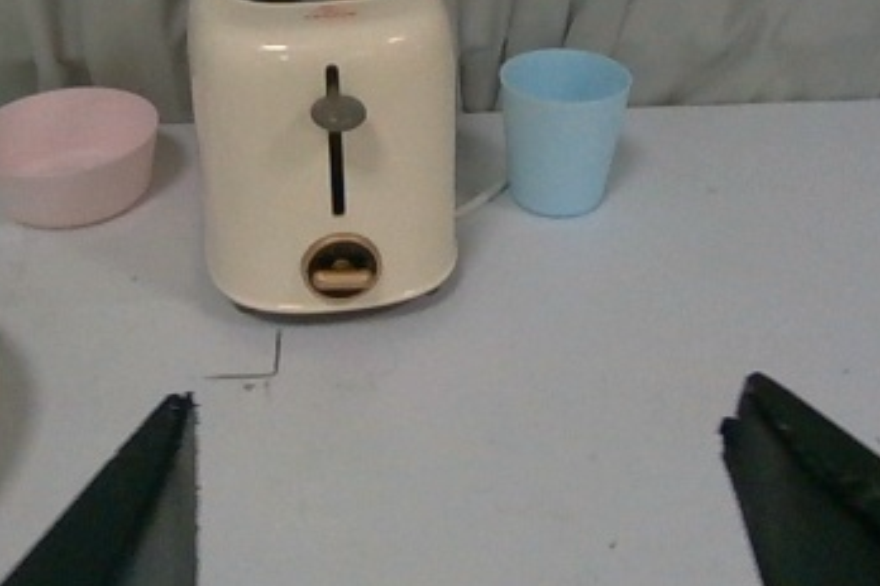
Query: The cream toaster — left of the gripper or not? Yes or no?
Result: yes
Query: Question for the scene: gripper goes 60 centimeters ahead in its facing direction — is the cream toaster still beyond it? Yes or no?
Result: no
